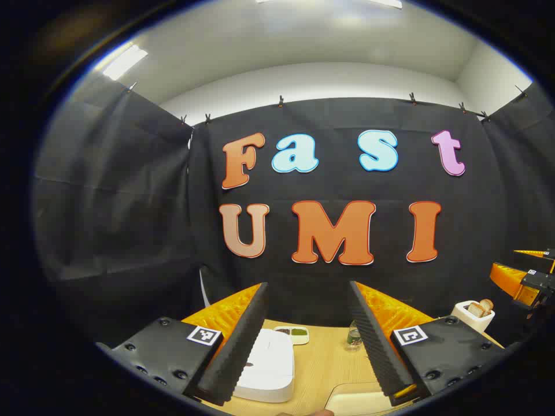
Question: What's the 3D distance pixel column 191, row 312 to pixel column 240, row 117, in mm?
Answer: around 1461 mm

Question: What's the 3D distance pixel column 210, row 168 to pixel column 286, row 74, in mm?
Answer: around 939 mm

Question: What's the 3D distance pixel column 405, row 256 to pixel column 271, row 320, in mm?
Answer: around 785 mm

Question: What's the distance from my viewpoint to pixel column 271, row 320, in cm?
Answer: around 84.9 cm

